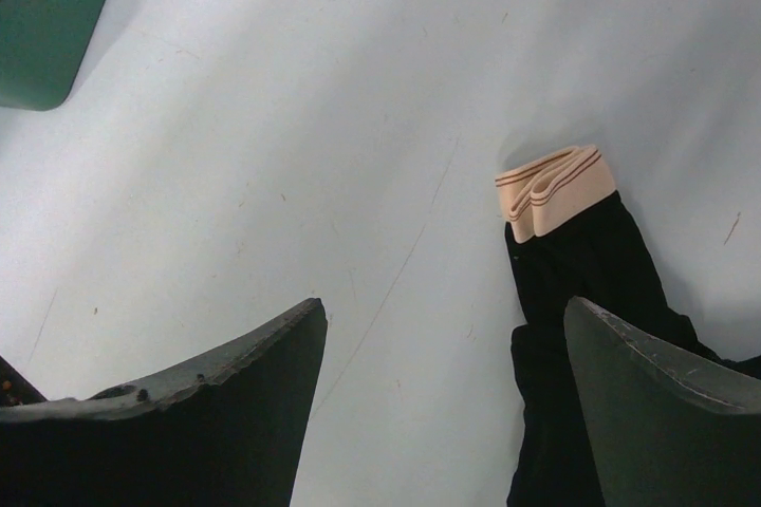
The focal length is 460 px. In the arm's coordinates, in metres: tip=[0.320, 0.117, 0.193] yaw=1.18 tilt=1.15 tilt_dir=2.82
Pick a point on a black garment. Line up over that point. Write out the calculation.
Black garment: pixel (587, 261)
Spot straight below the gripper: (485, 345)
Gap right in the picture: about 0.069 m
Gap up in the picture: about 0.050 m
Picture right, in the arm's axes = (cos(yaw), sin(yaw)) = (cos(1.18), sin(1.18)) = (0.381, 0.925)
Picture up, in the arm's axes = (-sin(yaw), cos(yaw)) = (-0.925, 0.381)
Move = gap right * picture right + gap up * picture up = 0.069 * (0.381, 0.925) + 0.050 * (-0.925, 0.381) = (-0.020, 0.083) m
Target = tip + move = (0.320, 0.117) + (-0.020, 0.083) = (0.300, 0.200) m
Distance to move = sqrt((-0.020)^2 + 0.083^2) = 0.085 m
Already lined up (within 0.02 m)? 0.085 >= 0.02, so no
